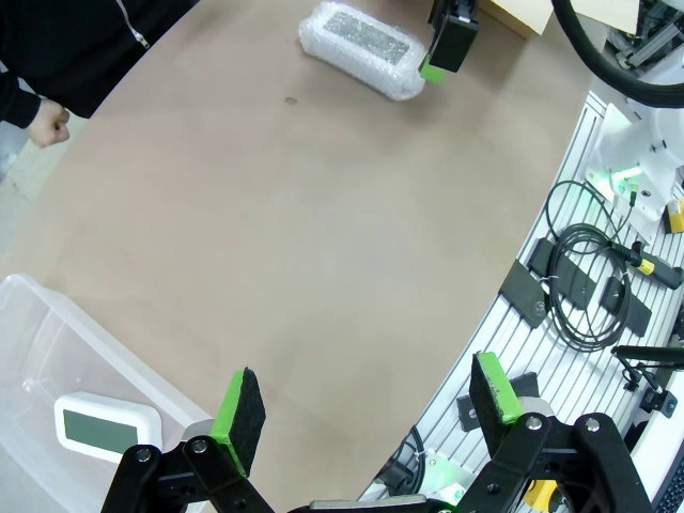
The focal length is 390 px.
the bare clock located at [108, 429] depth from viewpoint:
14.2 inches.
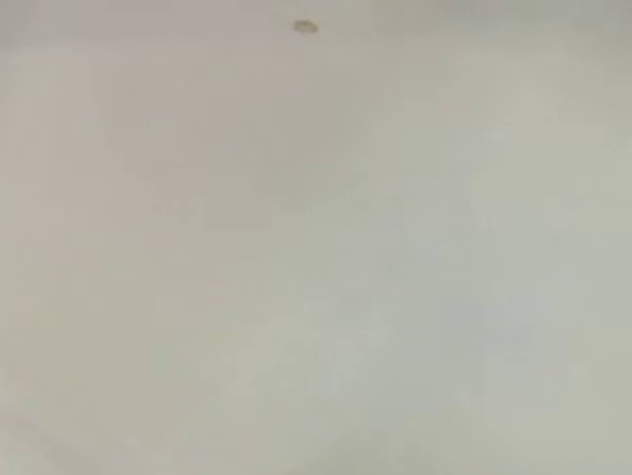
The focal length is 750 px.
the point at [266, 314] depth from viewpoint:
17.9 inches.
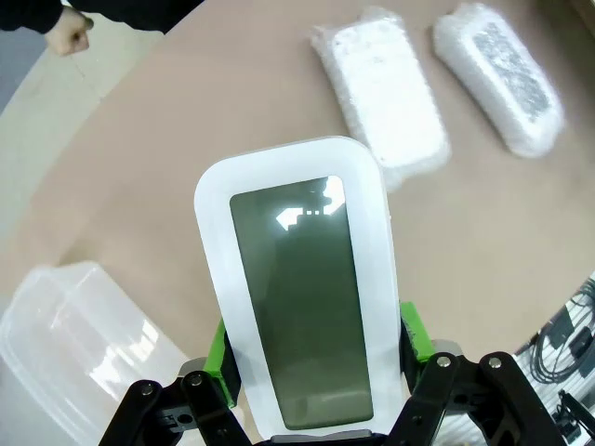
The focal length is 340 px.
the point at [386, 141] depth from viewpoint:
11.1 inches.
